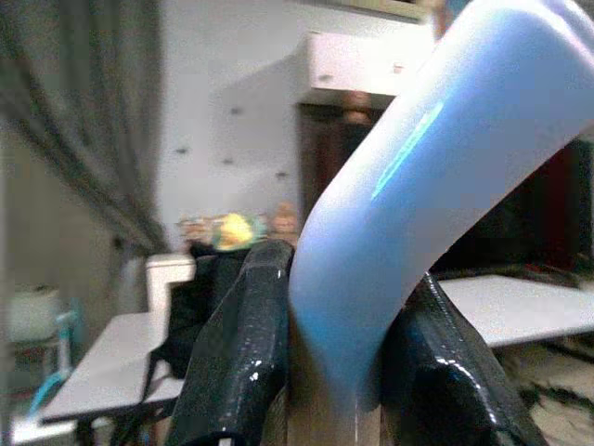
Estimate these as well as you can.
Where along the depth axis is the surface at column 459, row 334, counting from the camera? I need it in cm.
Looks like 6.2 centimeters.
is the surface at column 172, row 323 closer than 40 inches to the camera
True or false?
true
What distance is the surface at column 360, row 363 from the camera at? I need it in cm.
The camera is 6.5 centimeters from the surface at column 360, row 363.
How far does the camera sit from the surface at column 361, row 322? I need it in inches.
2.4 inches or so.
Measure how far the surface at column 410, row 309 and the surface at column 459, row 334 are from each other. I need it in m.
approx 0.009 meters
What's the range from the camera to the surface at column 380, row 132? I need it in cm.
The depth is 6.2 centimeters.
